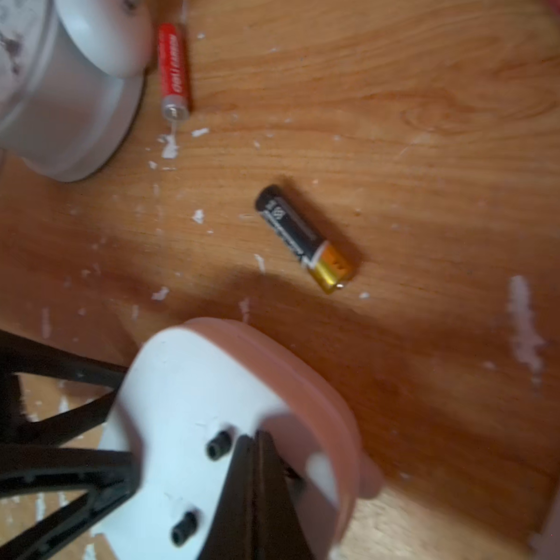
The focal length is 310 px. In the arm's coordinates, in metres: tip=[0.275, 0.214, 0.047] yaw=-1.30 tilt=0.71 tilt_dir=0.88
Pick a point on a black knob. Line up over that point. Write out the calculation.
Black knob: pixel (219, 444)
Spot straight below the gripper: (300, 412)
Error right in the image ≈ -0.012 m
Error up in the image ≈ 0.001 m
Image right, in the arm's axes = (cos(yaw), sin(yaw)) = (cos(-1.30), sin(-1.30)) = (0.267, -0.964)
Image up, in the arm's axes = (-sin(yaw), cos(yaw)) = (0.964, 0.267)
Move = error right × image right + error up × image up = -0.012 × (0.267, -0.964) + 0.001 × (0.964, 0.267) = (-0.002, 0.012) m
Goal = tip + move = (0.275, 0.214) + (-0.002, 0.012) = (0.273, 0.226) m
Distance to move = √((-0.002)² + 0.012²) = 0.012 m
Lined up already (within 0.02 m)? 0.012 < 0.02, so yes
